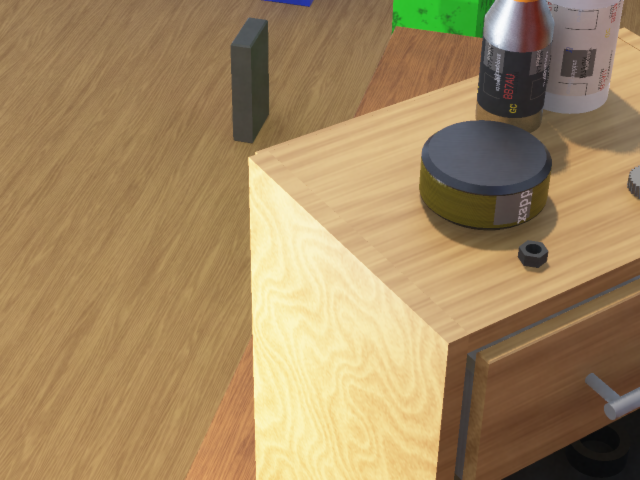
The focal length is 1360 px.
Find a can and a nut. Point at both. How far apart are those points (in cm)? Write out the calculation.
Can: pixel (485, 175), depth: about 86.1 cm
Nut: pixel (533, 254), depth: about 84.0 cm
Offset across the image: about 5.7 cm
Depth offset = 86.1 - 84.0 = 2.1 cm
Straight-line distance = sqrt(offset across the image^2 + depth offset^2) = sqrt(5.7^2 + 2.1^2) = 6.1 cm
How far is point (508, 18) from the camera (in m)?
0.914
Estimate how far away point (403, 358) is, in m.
0.839
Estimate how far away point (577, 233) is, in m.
0.872
